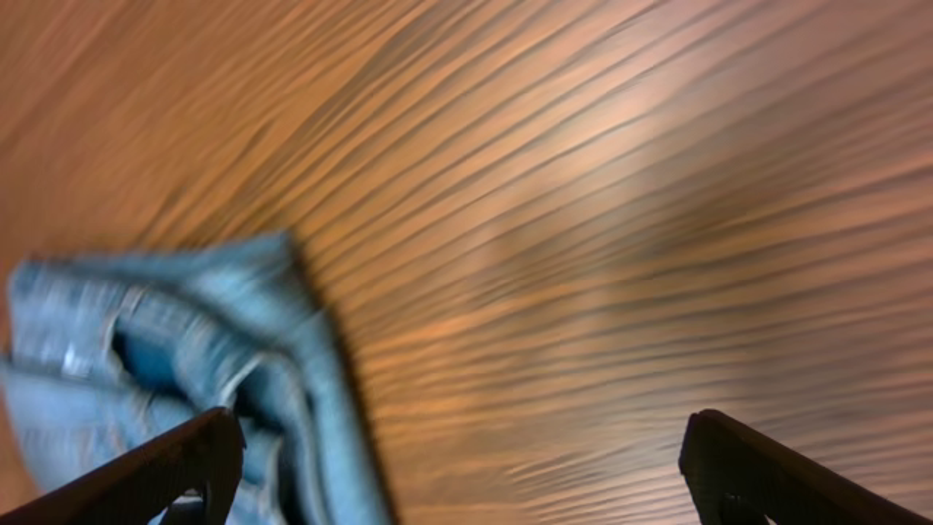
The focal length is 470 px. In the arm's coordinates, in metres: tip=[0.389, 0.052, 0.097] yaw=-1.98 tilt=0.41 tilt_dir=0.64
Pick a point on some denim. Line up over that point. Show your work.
Denim: at (198, 304)
Where the gripper would land: (556, 292)
Error right in the picture ≈ -0.169 m
Error up in the picture ≈ -0.018 m
Picture right, in the arm's axes = (cos(yaw), sin(yaw)) = (cos(-1.98), sin(-1.98)) = (-0.398, -0.917)
Picture up, in the arm's axes = (-sin(yaw), cos(yaw)) = (0.917, -0.398)
Move = error right * picture right + error up * picture up = -0.169 * (-0.398, -0.917) + (-0.018) * (0.917, -0.398) = (0.051, 0.162) m
Goal = tip + move = (0.389, 0.052) + (0.051, 0.162) = (0.440, 0.214) m
Length of the move = sqrt(0.051^2 + 0.162^2) = 0.170 m
Lined up to begin with (within 0.02 m)? 0.170 >= 0.02, so no
